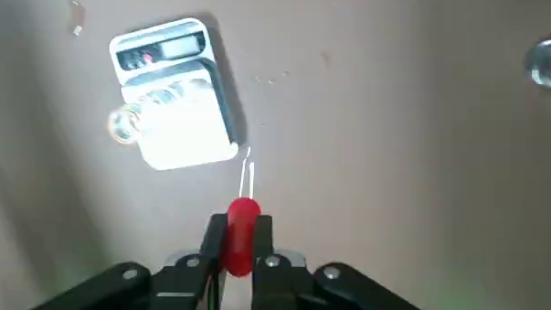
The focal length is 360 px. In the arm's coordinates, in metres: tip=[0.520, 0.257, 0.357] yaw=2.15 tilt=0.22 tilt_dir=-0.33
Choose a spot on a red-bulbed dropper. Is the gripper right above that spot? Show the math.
Red-bulbed dropper: at (242, 236)
Going straight down, the gripper lands at: (243, 231)
Offset right in the picture ≈ 0.003 m
Offset up in the picture ≈ 0.009 m
Picture right, in the arm's axes = (cos(yaw), sin(yaw)) = (cos(2.15), sin(2.15)) = (-0.547, 0.837)
Picture up, in the arm's axes = (-sin(yaw), cos(yaw)) = (-0.837, -0.547)
Move = offset right · picture right + offset up · picture up = 0.003 · (-0.547, 0.837) + 0.009 · (-0.837, -0.547) = (-0.009, -0.002) m
Target = tip + move = (0.520, 0.257) + (-0.009, -0.002) = (0.511, 0.255) m
Length of the move = √((-0.009)² + (-0.002)²) = 0.009 m
Lined up (within 0.02 m)? 0.009 < 0.02, so yes
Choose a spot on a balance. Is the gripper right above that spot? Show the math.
Balance: at (183, 133)
Going straight down, the gripper lands at: (243, 231)
Offset right in the picture ≈ -0.166 m
Offset up in the picture ≈ -0.069 m, after correcting for the viewing angle (in raw pixels, the point is above the landing spot)
Picture right, in the arm's axes = (cos(yaw), sin(yaw)) = (cos(2.15), sin(2.15)) = (-0.547, 0.837)
Picture up, in the arm's axes = (-sin(yaw), cos(yaw)) = (-0.837, -0.547)
Move = offset right · picture right + offset up · picture up = -0.166 · (-0.547, 0.837) + (-0.069) · (-0.837, -0.547) = (0.149, -0.101) m
Target = tip + move = (0.520, 0.257) + (0.149, -0.101) = (0.669, 0.156) m
Length of the move = √(0.149² + (-0.101)²) = 0.180 m
Lined up (within 0.02 m)? 0.180 ≥ 0.02, so no
